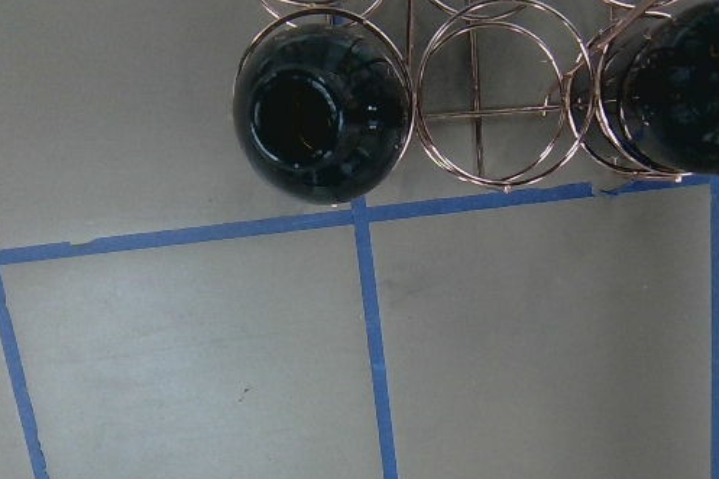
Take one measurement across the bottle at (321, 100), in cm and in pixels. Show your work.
True size ≈ 6.9 cm
Endpoints: (321, 25), (321, 201)
Apparent size = 201 - 25 = 176 px
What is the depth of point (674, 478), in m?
0.489
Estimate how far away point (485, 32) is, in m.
0.416
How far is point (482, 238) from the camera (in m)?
0.445
